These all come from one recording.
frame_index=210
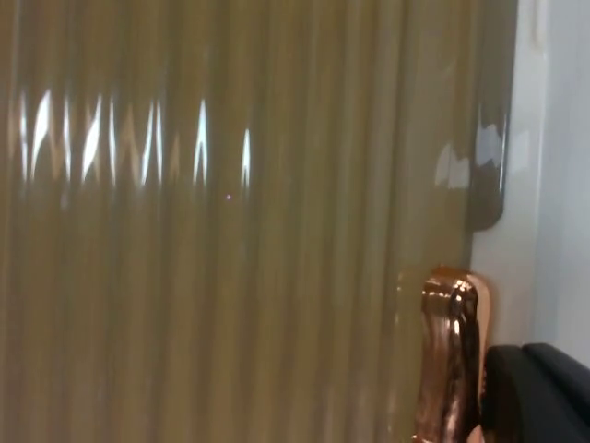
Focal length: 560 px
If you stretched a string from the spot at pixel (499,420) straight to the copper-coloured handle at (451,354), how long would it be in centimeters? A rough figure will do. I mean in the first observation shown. approx. 2 cm
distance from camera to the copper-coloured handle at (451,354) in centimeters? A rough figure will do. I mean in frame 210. approx. 13 cm
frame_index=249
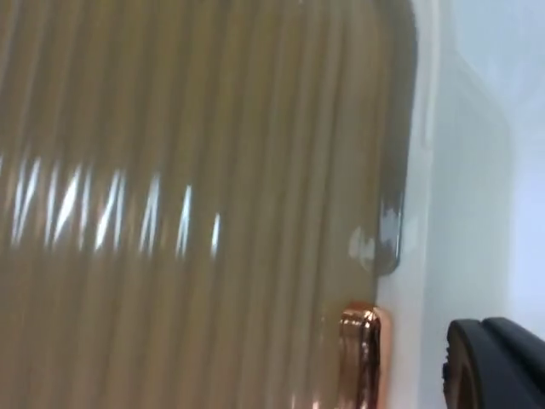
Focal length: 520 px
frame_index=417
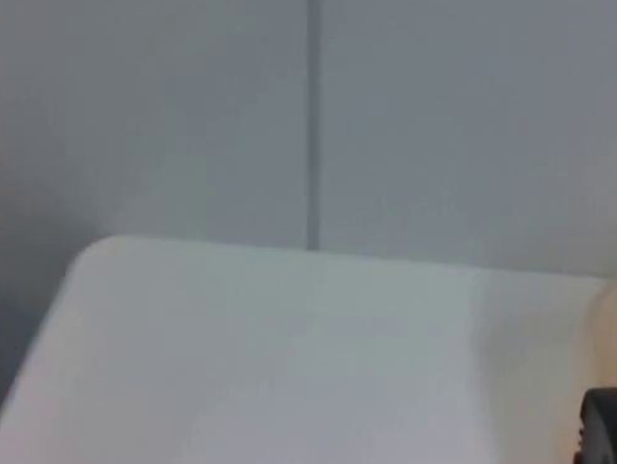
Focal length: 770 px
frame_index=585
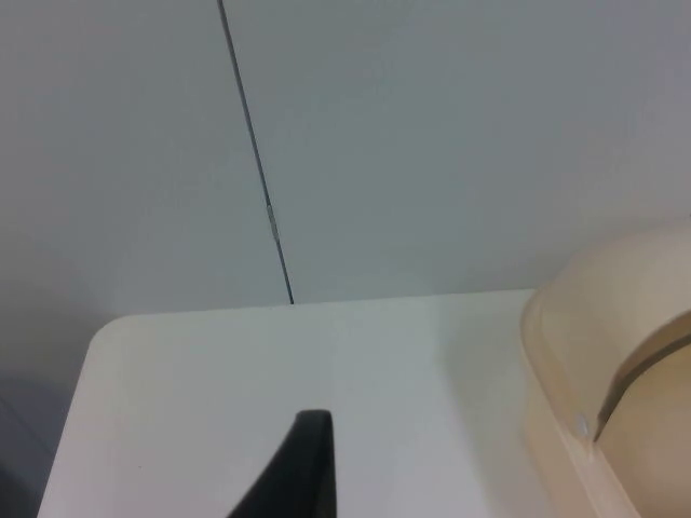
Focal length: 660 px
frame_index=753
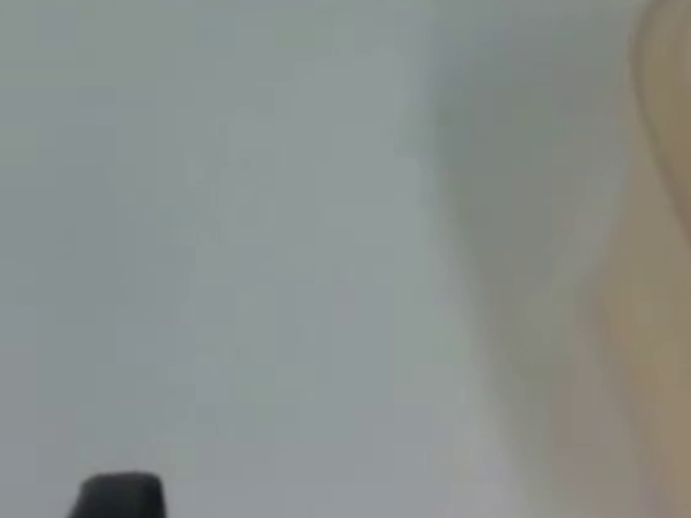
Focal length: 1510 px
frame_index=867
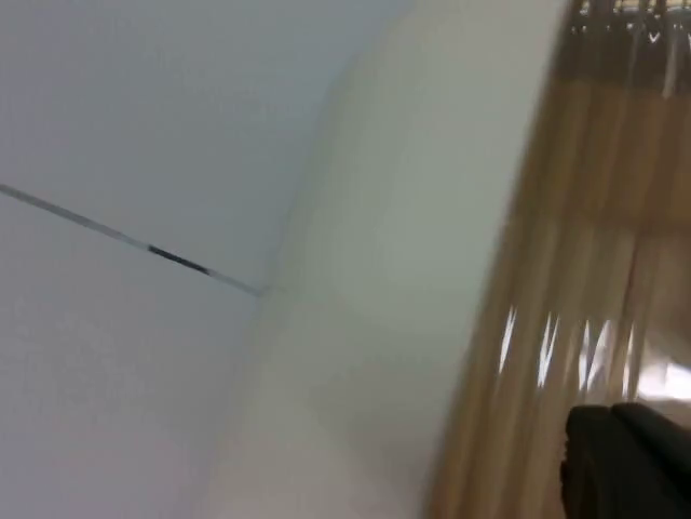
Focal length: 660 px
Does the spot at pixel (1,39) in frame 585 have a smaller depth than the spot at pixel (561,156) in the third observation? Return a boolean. true
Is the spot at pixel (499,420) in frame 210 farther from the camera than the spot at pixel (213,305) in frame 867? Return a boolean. false
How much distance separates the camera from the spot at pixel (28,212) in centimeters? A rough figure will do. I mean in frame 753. approx. 61 cm
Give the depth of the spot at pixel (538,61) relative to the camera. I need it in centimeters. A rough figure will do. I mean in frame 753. approx. 67 cm
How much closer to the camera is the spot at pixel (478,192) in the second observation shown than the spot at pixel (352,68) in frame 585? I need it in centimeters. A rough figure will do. 24 cm
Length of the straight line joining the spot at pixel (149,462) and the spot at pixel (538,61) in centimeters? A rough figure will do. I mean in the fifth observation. approx. 25 cm
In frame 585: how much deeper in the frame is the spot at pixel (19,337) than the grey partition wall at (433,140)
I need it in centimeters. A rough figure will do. approx. 19 cm
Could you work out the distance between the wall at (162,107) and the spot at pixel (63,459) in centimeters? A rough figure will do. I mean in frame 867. approx. 18 cm
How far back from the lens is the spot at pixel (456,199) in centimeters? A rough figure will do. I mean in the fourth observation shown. approx. 61 cm
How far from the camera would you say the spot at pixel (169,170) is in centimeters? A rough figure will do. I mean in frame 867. approx. 29 cm
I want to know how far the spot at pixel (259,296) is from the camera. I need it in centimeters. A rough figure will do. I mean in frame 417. approx. 69 cm
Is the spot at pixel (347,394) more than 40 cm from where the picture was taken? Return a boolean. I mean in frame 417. true
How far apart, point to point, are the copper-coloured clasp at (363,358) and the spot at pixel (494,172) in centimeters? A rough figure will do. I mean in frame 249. approx. 15 cm
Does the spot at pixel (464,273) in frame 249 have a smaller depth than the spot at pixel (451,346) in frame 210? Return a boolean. false
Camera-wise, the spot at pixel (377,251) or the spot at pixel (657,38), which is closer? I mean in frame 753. the spot at pixel (657,38)
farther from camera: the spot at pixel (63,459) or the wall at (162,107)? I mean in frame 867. the spot at pixel (63,459)
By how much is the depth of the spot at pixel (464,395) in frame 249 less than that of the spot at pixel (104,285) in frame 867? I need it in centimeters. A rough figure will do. 20 cm
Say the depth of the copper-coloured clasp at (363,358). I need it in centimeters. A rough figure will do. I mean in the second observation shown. approx. 16 cm
